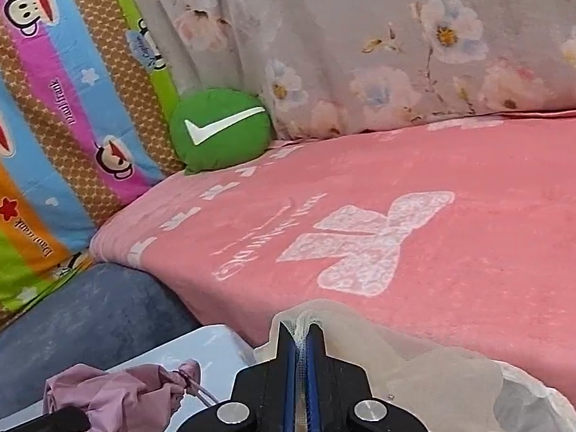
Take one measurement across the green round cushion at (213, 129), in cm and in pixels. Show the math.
Actual size ≈ 34.6 cm
Opposite edges: (172, 141), (267, 114)
Apparent size = √((267 - 172)² + (141 - 114)²) = 99 px
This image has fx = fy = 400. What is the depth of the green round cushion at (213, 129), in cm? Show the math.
Depth = focal length × actual size / apparent size = 400 × 34.6 / 99 = 139.8 cm
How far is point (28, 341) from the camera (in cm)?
82.1
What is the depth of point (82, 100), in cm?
104.8
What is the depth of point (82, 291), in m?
0.988
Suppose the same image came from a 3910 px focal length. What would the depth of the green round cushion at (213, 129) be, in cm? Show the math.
Depth = focal length × actual size / apparent size = 3910 × 34.6 / 99 = 1366.5 cm
